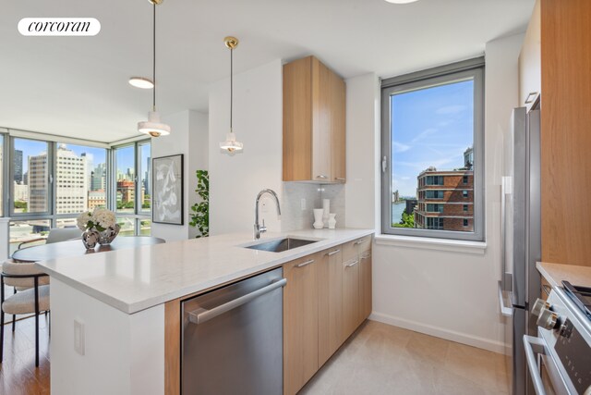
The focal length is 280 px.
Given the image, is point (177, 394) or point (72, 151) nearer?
point (177, 394)

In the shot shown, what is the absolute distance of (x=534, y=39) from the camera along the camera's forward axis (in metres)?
1.57

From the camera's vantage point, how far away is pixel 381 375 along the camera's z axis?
198 cm

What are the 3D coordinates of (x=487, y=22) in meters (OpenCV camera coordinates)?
(1.40, -1.27, 2.03)

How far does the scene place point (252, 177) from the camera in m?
2.79

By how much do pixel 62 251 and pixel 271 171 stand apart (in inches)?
80.9

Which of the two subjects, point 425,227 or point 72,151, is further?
point 72,151

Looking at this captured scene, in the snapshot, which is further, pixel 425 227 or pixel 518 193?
pixel 425 227

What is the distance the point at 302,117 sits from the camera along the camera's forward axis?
248 cm

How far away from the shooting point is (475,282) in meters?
2.38

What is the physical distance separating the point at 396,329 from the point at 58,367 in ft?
8.24

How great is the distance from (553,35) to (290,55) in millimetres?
1815

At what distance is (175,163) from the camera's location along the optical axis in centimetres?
441

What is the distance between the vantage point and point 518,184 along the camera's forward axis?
1447 millimetres

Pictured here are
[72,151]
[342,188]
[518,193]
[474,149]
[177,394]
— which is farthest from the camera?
[72,151]

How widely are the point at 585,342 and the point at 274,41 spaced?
244 cm

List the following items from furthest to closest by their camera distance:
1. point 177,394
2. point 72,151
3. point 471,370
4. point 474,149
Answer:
1. point 72,151
2. point 474,149
3. point 471,370
4. point 177,394

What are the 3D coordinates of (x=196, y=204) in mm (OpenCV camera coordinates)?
(-1424, 106, 3998)

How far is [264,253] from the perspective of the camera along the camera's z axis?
163 centimetres

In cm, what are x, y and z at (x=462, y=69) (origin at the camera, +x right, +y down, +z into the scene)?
(157, -120, 262)

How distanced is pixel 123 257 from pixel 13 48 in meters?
2.33

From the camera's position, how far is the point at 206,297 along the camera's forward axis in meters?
1.13

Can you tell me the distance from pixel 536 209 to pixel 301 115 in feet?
5.82
